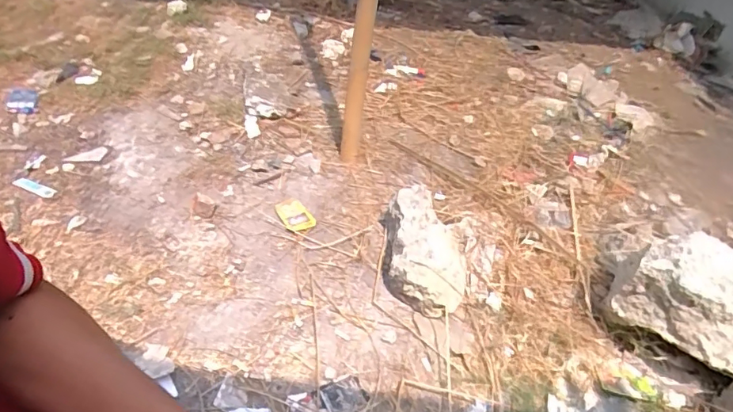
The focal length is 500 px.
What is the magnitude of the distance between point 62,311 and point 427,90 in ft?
4.479

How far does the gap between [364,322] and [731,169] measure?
1137 mm

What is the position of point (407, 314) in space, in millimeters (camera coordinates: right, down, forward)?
(85, 224, 1042)

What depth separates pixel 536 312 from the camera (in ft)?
3.528

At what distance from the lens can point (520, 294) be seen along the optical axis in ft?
3.612

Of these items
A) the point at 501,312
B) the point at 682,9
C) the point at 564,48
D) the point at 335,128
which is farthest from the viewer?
the point at 682,9

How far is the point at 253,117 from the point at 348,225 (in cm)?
46.6

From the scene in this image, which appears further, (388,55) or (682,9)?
(682,9)

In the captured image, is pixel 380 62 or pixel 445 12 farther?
pixel 445 12

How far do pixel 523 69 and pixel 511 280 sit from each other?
977 mm

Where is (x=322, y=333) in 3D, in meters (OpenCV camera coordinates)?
(-0.086, 0.250, 0.980)

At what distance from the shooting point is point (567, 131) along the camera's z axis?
1.547 m

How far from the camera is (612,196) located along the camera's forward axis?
135.9 centimetres

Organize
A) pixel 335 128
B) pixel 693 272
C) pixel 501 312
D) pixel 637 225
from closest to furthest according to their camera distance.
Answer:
pixel 693 272 → pixel 501 312 → pixel 637 225 → pixel 335 128

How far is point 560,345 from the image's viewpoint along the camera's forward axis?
986 mm

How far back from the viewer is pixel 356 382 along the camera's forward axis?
0.910m

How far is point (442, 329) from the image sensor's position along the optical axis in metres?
1.012

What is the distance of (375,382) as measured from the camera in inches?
36.11

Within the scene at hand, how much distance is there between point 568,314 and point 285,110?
888 millimetres

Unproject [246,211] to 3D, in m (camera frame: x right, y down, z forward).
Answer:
(-0.280, 0.014, 1.172)

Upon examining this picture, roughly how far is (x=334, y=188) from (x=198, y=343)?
1.664ft

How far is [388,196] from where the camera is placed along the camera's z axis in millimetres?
1260

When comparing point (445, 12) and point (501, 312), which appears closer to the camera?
point (501, 312)
